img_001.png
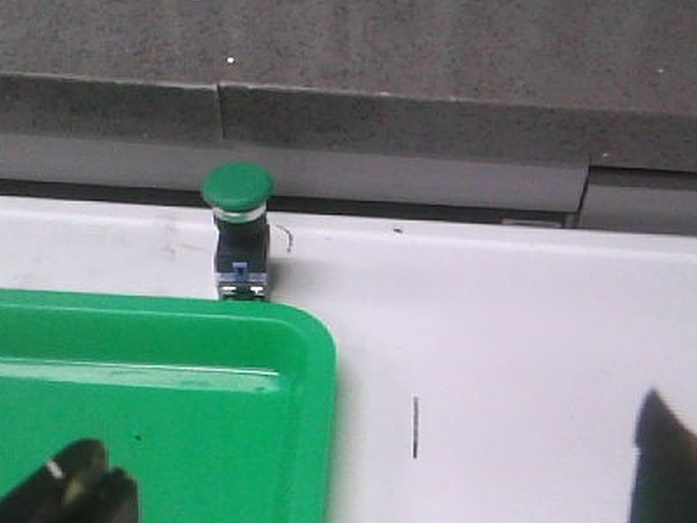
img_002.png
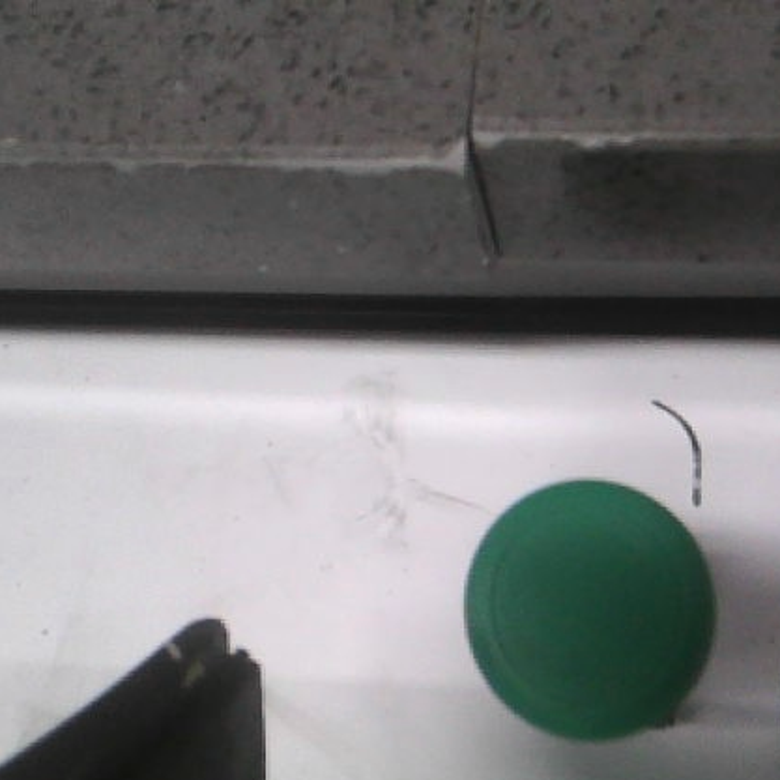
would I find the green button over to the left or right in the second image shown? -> right
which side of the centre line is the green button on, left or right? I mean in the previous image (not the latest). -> left
